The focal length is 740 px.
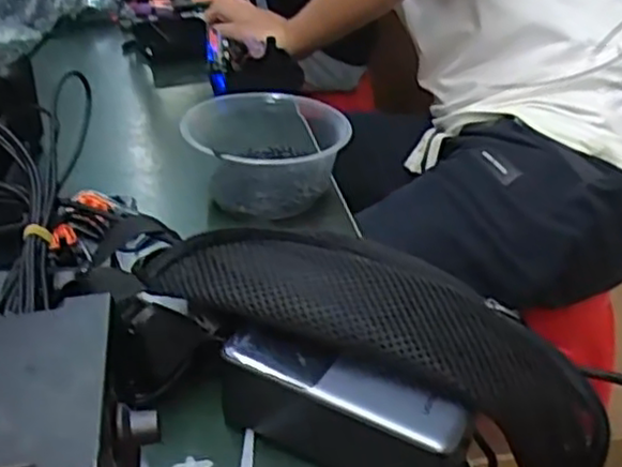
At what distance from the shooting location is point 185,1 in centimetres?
105.9

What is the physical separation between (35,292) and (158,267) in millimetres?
84

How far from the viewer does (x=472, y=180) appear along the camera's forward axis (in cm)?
83.1

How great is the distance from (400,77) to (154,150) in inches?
43.18

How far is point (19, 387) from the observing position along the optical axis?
0.309m

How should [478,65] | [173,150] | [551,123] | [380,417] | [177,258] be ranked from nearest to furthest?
[380,417] < [177,258] < [173,150] < [551,123] < [478,65]

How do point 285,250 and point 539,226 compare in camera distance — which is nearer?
point 285,250

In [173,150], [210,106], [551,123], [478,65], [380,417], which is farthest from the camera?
[478,65]

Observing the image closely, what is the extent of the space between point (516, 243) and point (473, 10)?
0.300 meters

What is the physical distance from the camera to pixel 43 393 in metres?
0.306

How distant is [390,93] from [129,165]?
3.812 ft

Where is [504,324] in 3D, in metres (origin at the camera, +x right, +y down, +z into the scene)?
(0.101, 0.047, 0.389)

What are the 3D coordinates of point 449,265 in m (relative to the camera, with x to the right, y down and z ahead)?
(0.145, 0.033, 0.784)

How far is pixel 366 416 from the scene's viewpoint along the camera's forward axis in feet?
1.167

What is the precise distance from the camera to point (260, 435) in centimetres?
40.3

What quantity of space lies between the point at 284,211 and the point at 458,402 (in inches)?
10.46

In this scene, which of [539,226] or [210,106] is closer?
[210,106]

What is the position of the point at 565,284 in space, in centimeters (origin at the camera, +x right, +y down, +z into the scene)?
(28.3, 5.6, 82.6)

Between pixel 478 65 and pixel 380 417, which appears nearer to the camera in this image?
pixel 380 417

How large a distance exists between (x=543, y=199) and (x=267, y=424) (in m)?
0.495

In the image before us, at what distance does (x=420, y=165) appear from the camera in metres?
1.043

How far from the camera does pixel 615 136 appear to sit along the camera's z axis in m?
0.827

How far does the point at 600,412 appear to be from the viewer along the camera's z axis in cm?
36.8
